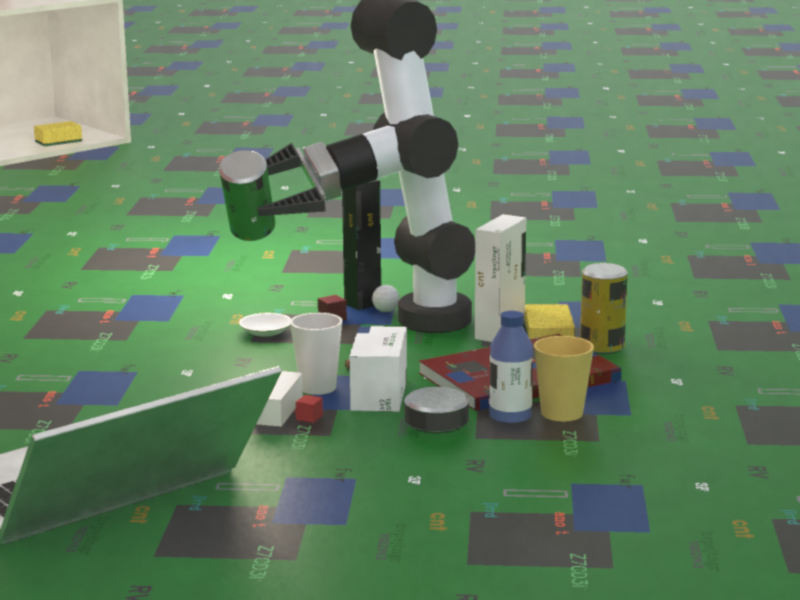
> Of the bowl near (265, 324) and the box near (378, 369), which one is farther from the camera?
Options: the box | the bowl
the bowl
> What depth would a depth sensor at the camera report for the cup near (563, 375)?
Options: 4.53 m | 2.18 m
2.18 m
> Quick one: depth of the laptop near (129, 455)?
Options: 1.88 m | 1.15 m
1.88 m
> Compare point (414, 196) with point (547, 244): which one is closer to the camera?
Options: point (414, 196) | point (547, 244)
point (414, 196)
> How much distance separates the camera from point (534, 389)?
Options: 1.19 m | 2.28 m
2.28 m
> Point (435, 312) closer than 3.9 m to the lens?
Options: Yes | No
Yes
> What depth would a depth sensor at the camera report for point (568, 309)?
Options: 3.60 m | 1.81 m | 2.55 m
2.55 m
